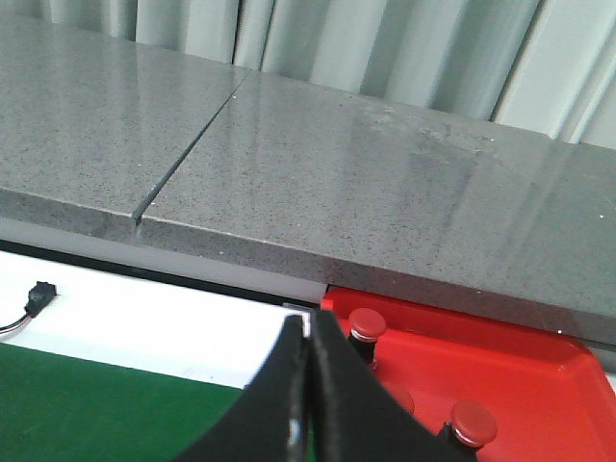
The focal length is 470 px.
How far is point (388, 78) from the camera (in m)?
1.088
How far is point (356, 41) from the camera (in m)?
1.045
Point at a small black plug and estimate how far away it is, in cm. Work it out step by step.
Position in the image: (41, 294)
Endpoints: (26, 311), (50, 284)
Apparent size = sqrt((50 - 26)^2 + (311 - 284)^2) = 36 px
Actual size ≈ 3.8 cm
Distance = focal length * actual size / apparent size = 470 * 3.8 / 36 = 49.6 cm
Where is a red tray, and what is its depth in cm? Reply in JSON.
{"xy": [546, 390], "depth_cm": 54.6}
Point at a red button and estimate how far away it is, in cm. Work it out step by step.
Position in the image: (474, 423)
Endpoints: (458, 438), (486, 409)
Apparent size = sqrt((486 - 458)^2 + (438 - 409)^2) = 40 px
Actual size ≈ 3.6 cm
Distance = focal length * actual size / apparent size = 470 * 3.6 / 40 = 42.3 cm
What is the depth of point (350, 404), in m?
0.074
